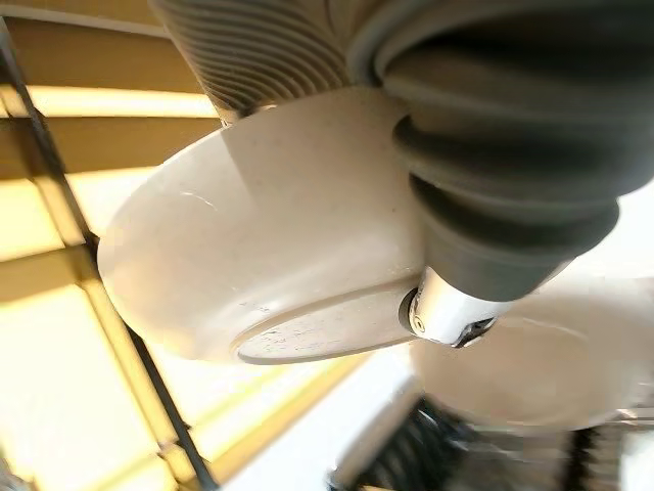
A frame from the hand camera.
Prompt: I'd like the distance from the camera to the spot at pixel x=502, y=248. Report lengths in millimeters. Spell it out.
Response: sixty-three millimetres

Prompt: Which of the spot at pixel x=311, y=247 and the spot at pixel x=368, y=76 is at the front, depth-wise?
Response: the spot at pixel x=368, y=76

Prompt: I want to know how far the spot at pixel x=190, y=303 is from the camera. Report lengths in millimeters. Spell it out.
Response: one hundred two millimetres

